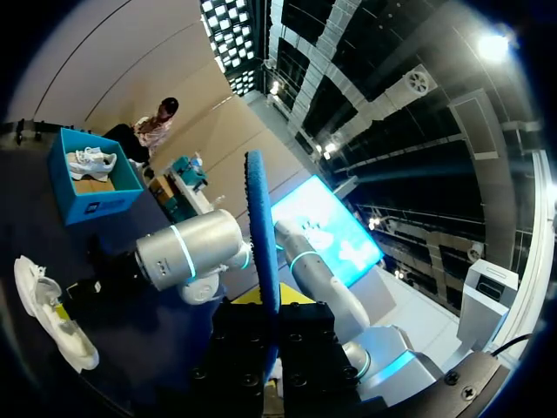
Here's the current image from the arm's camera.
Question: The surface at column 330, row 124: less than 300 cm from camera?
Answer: No.

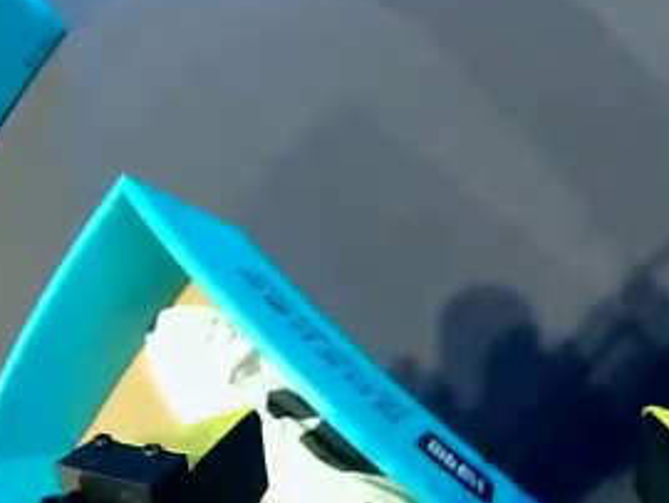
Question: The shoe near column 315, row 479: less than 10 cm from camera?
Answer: No.

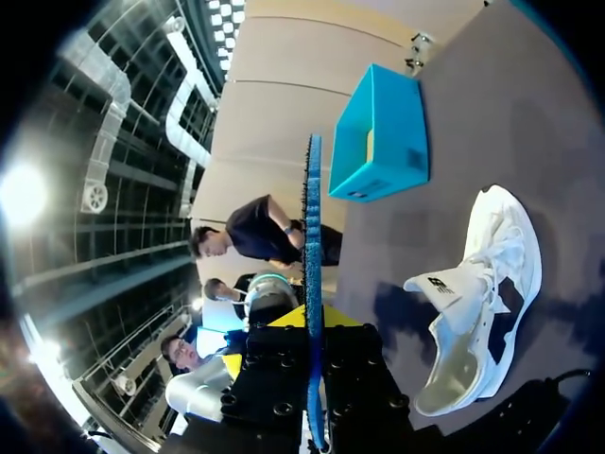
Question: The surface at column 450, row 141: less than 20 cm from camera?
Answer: No.

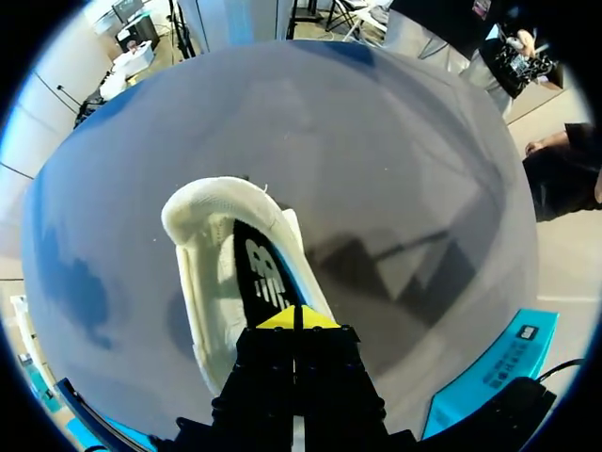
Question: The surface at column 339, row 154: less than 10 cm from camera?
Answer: No.

